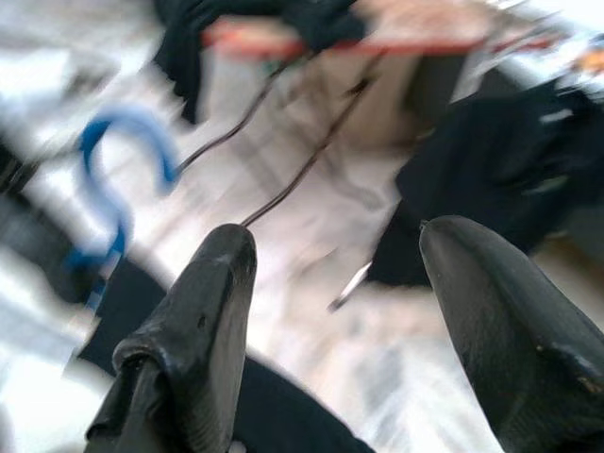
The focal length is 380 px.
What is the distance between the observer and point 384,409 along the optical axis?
919mm

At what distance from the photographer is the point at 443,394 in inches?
38.29

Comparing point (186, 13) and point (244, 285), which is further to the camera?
point (186, 13)

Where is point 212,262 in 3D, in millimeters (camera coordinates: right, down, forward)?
(-18, 8, 75)

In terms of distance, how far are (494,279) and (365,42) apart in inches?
27.33

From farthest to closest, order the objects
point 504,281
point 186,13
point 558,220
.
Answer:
point 558,220 → point 186,13 → point 504,281

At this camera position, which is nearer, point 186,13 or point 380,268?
point 186,13

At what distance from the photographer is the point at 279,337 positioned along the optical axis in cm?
100.9

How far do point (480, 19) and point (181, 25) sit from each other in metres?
0.712

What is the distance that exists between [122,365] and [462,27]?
976 millimetres

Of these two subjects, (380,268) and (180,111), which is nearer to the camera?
(180,111)

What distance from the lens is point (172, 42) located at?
685mm

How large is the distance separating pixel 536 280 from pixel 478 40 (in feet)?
2.961

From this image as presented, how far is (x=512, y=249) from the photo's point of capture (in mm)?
79

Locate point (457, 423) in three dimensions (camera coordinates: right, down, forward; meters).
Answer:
(0.381, 0.498, 0.927)

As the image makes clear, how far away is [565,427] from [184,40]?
73.2 cm

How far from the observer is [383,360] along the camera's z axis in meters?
1.010

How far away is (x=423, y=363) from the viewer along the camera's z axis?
1025 mm

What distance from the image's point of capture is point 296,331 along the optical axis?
40.47 inches

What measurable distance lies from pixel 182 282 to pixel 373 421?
966 mm

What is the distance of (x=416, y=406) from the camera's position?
93.8 cm

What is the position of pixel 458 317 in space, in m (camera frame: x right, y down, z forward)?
(0.033, 0.021, 0.081)

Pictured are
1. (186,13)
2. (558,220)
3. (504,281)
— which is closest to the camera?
(504,281)
